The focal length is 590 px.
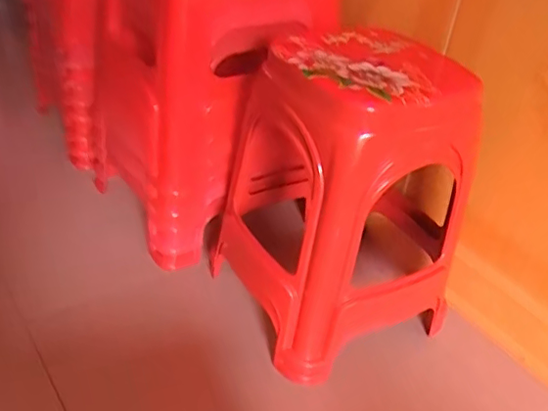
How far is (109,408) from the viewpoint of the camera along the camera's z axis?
1.140m

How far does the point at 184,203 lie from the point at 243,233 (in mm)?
119

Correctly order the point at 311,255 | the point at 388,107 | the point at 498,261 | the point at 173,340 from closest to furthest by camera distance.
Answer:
the point at 388,107 → the point at 311,255 → the point at 498,261 → the point at 173,340

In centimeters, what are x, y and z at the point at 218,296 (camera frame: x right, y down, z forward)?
(-10.3, 17.0, 109.0)

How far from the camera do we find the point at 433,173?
1.117m

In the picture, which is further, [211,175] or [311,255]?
[211,175]

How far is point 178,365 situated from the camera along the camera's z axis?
3.560 feet

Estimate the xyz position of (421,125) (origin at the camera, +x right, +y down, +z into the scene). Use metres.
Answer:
(0.196, -0.106, 0.787)

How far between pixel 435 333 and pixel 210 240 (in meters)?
0.431

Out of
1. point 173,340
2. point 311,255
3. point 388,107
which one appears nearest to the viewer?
point 388,107

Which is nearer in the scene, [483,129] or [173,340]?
[483,129]

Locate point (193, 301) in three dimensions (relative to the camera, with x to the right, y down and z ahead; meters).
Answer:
(-0.153, 0.182, 1.111)

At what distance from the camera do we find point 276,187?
110.6cm

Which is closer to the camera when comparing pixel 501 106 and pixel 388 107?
pixel 388 107

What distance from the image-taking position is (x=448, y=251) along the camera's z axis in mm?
962

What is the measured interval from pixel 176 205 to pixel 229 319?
0.753 feet

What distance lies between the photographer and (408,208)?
115.8 centimetres

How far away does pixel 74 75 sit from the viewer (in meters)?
1.170

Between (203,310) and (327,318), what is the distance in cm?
31.1

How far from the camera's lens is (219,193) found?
105.9 cm

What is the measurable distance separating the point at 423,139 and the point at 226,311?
485 millimetres

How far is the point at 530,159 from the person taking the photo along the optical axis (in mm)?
887

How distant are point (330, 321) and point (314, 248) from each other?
119mm
